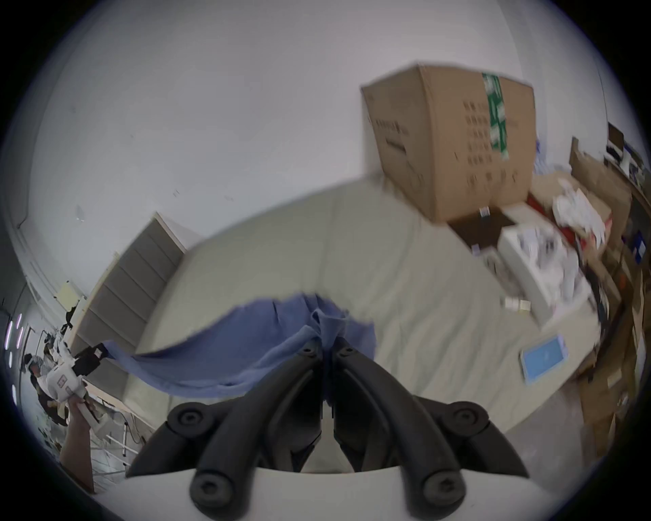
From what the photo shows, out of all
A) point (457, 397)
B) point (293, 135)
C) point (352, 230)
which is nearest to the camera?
point (457, 397)

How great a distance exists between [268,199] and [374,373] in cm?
116.5

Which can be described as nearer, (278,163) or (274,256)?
(274,256)

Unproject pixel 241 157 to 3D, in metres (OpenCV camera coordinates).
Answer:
(-0.466, -0.574, 0.904)

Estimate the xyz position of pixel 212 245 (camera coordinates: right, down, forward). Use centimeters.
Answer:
(-70.5, -9.5, 107.3)

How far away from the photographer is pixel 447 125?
0.36 m

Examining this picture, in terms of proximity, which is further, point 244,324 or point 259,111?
point 259,111

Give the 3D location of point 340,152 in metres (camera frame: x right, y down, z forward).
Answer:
(0.085, -0.593, 0.946)

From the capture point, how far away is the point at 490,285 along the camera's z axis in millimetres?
371

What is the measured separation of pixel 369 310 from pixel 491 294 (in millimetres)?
320

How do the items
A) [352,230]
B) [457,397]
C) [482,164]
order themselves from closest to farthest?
[457,397] → [482,164] → [352,230]

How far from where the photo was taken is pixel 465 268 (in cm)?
43.4

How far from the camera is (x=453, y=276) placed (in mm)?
432

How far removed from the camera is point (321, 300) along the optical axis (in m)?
0.51

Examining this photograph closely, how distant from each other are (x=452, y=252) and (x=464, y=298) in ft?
0.53

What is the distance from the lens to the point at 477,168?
0.43 m

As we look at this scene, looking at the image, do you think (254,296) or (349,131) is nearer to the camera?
(254,296)

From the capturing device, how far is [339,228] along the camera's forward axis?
2.421 ft

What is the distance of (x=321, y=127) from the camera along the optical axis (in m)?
0.85

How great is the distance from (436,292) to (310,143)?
0.92 metres

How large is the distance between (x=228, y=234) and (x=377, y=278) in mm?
967

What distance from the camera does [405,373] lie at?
1.059ft

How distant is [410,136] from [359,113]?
47.9cm
